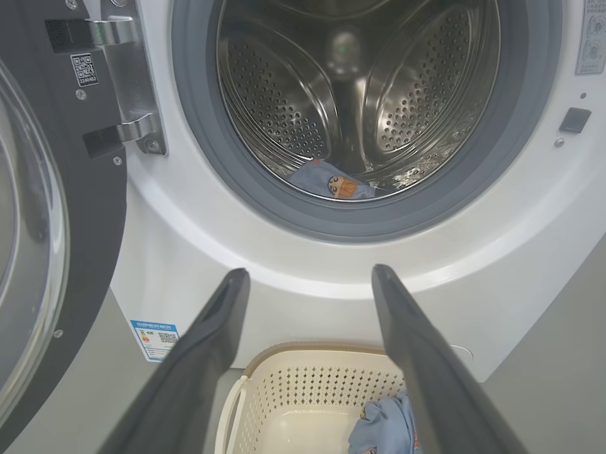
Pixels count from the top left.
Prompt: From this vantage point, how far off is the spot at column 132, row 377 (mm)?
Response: The range from the camera to the spot at column 132, row 377 is 497 millimeters.

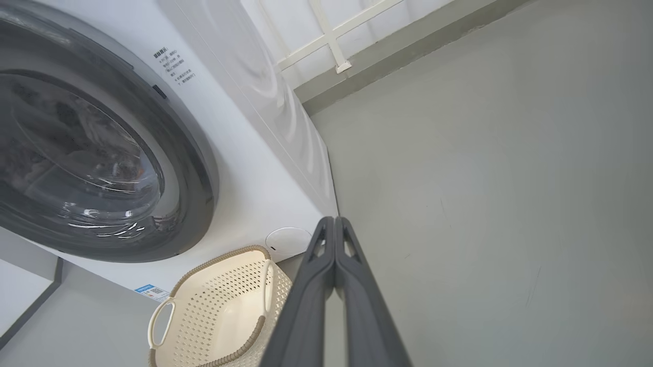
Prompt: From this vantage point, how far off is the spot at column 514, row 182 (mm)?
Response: The range from the camera to the spot at column 514, row 182 is 476 millimeters.

